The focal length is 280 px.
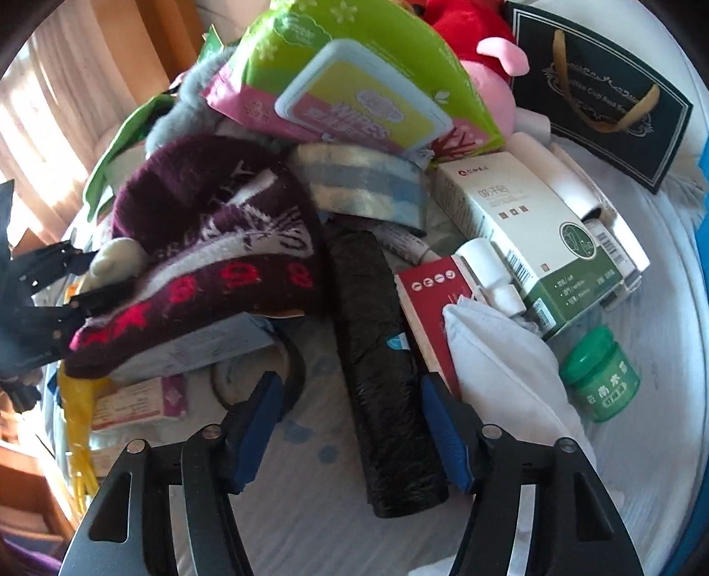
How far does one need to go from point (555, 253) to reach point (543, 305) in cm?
3.5

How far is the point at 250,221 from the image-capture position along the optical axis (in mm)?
145

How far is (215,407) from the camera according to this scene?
0.481 ft

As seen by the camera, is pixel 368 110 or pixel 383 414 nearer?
pixel 383 414

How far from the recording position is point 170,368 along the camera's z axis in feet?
0.430

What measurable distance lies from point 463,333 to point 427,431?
4.6cm

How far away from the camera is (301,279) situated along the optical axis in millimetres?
135

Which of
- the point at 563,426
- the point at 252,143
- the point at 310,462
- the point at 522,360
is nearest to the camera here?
the point at 563,426

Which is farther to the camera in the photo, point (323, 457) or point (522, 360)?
point (323, 457)

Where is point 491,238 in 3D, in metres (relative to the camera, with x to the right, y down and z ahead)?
(0.084, -0.031, 0.155)

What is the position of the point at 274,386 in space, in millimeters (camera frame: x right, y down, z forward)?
(-32, 39, 103)

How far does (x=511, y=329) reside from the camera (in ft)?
0.390

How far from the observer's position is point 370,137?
151 millimetres

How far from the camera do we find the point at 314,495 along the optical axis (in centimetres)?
11.6

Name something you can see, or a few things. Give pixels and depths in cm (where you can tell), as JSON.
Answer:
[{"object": "sunlit curtain", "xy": [55, 132]}, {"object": "black roll", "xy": [379, 357], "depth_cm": 12.4}]

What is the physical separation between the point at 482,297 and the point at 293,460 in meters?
0.134

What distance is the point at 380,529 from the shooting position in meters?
0.102

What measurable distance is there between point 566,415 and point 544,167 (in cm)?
18.3
